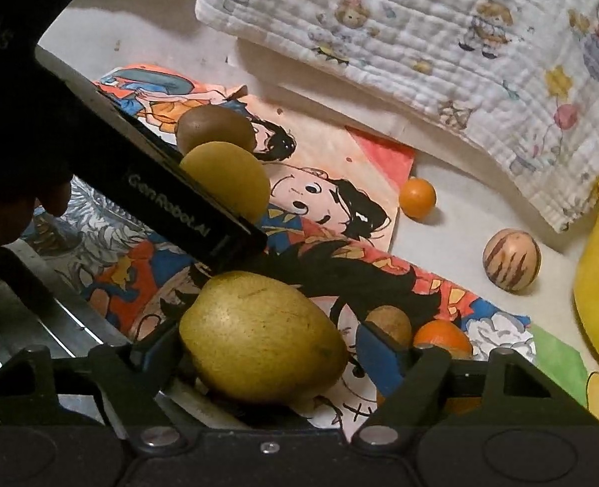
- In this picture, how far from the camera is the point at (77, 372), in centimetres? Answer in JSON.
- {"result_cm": 7.5}
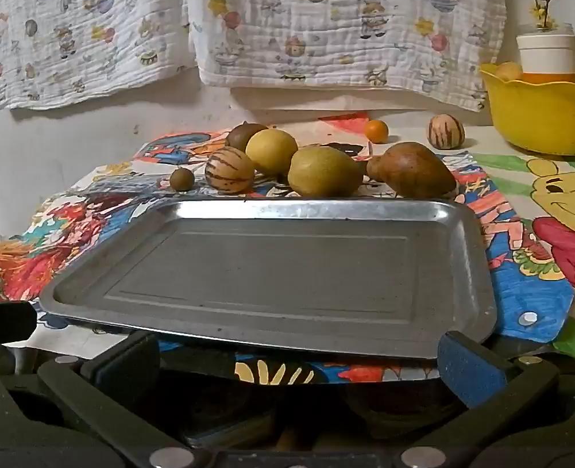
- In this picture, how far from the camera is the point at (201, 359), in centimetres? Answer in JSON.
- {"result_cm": 22.7}
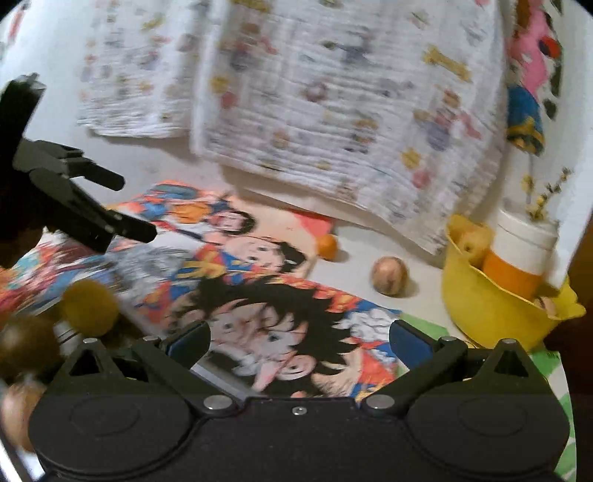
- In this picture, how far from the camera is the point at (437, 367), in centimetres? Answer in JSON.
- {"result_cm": 6.6}
